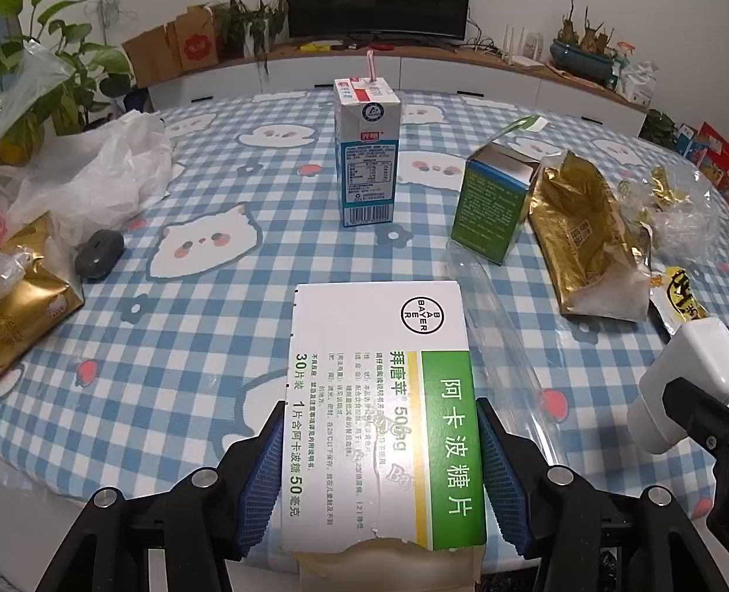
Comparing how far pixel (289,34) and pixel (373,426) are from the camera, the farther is pixel (289,34).
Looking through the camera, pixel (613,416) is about 18.4 cm away.
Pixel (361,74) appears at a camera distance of 123.2 cm.
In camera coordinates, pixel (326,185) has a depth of 33.4 cm.
